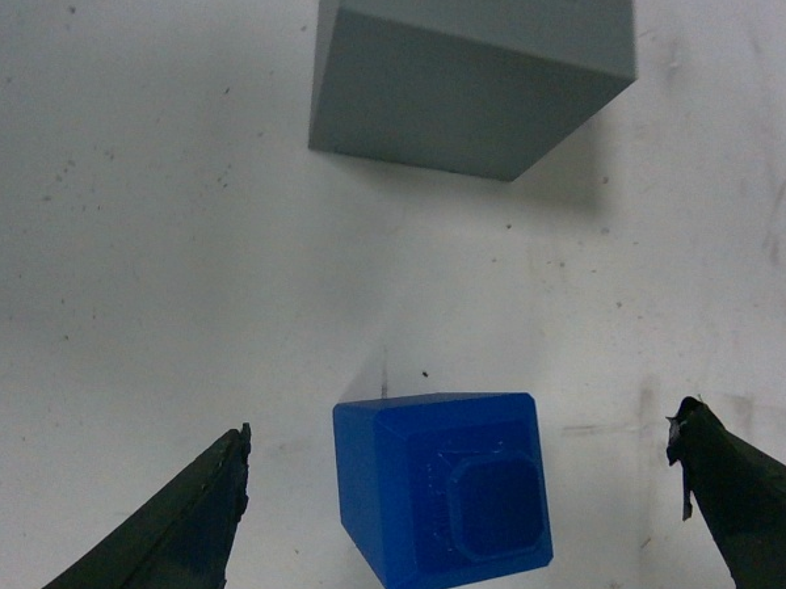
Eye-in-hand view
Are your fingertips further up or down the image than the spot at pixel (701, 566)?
The fingertips are further up in the image.
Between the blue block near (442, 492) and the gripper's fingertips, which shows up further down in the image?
The blue block near (442, 492) is further down in the image.
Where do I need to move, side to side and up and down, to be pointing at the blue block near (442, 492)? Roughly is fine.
Slide 0 inches to the right and 1 inch down.
